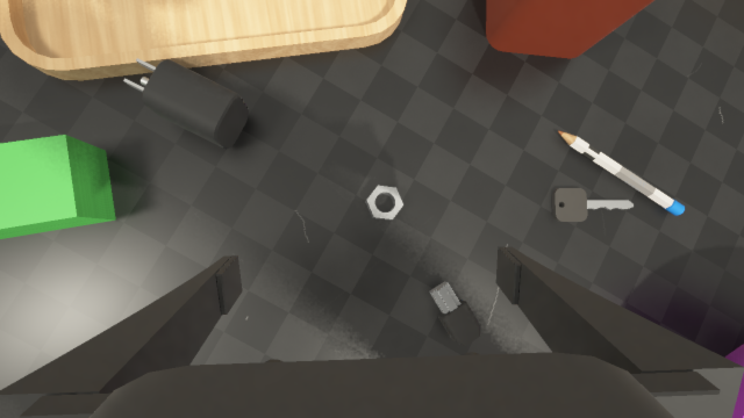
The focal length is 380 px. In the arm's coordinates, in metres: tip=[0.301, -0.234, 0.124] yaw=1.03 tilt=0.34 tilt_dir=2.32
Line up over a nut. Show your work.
Nut: at (395, 202)
Spot straight below the gripper: (354, 258)
Offset right in the image ≈ 0.025 m
Offset up in the image ≈ 0.032 m
Image right, in the arm's axes = (cos(yaw), sin(yaw)) = (cos(1.03), sin(1.03)) = (0.515, 0.857)
Image up, in the arm's axes = (-sin(yaw), cos(yaw)) = (-0.857, 0.515)
Move = offset right × image right + offset up × image up = 0.025 × (0.515, 0.857) + 0.032 × (-0.857, 0.515) = (-0.015, 0.038) m
Goal = tip + move = (0.301, -0.234) + (-0.015, 0.038) = (0.286, -0.196) m
Length of the move = √((-0.015)² + 0.038²) = 0.041 m
Lined up already (within 0.02 m)? 0.041 ≥ 0.02, so no
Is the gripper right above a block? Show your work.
Block: at (52, 186)
Spot straight below the gripper: (354, 258)
Offset right in the image ≈ -0.148 m
Offset up in the image ≈ 0.042 m
Image right, in the arm's axes = (cos(yaw), sin(yaw)) = (cos(1.03), sin(1.03)) = (0.515, 0.857)
Image up, in the arm's axes = (-sin(yaw), cos(yaw)) = (-0.857, 0.515)
Move = offset right × image right + offset up × image up = -0.148 × (0.515, 0.857) + 0.042 × (-0.857, 0.515) = (-0.112, -0.105) m
Goal = tip + move = (0.301, -0.234) + (-0.112, -0.105) = (0.189, -0.339) m
Length of the move = √((-0.112)² + (-0.105)²) = 0.154 m
Lined up (within 0.02 m)? 0.154 ≥ 0.02, so no
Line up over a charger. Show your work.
Charger: at (193, 102)
Spot straight below the gripper: (354, 258)
Offset right in the image ≈ -0.082 m
Offset up in the image ≈ 0.084 m
Image right, in the arm's axes = (cos(yaw), sin(yaw)) = (cos(1.03), sin(1.03)) = (0.515, 0.857)
Image up, in the arm's axes = (-sin(yaw), cos(yaw)) = (-0.857, 0.515)
Move = offset right × image right + offset up × image up = -0.082 × (0.515, 0.857) + 0.084 × (-0.857, 0.515) = (-0.114, -0.027) m
Goal = tip + move = (0.301, -0.234) + (-0.114, -0.027) = (0.187, -0.261) m
Length of the move = √((-0.114)² + (-0.027)²) = 0.117 m
Lined up already (within 0.02 m)? 0.117 ≥ 0.02, so no
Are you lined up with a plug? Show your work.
Plug: at (456, 315)
Spot straight below the gripper: (354, 258)
Offset right in the image ≈ 0.058 m
Offset up in the image ≈ -0.035 m
Image right, in the arm's axes = (cos(yaw), sin(yaw)) = (cos(1.03), sin(1.03)) = (0.515, 0.857)
Image up, in the arm's axes = (-sin(yaw), cos(yaw)) = (-0.857, 0.515)
Move = offset right × image right + offset up × image up = 0.058 × (0.515, 0.857) + (-0.035) × (-0.857, 0.515) = (0.060, 0.032) m
Goal = tip + move = (0.301, -0.234) + (0.060, 0.032) = (0.361, -0.202) m
Length of the move = √(0.060² + 0.032²) = 0.068 m
Lined up (within 0.02 m)? 0.068 ≥ 0.02, so no
